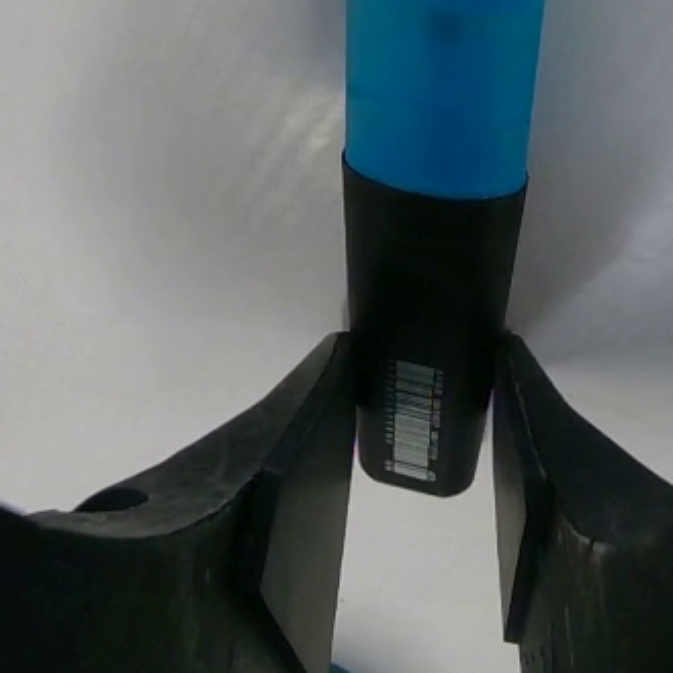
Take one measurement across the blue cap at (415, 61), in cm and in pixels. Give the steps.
Physical span ≈ 2.5 cm
Edges: (346, 61), (536, 61)
Span in the image = 536 - 346 = 190 px
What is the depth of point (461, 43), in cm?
10.0
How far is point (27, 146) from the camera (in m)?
0.136
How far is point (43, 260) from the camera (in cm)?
15.1
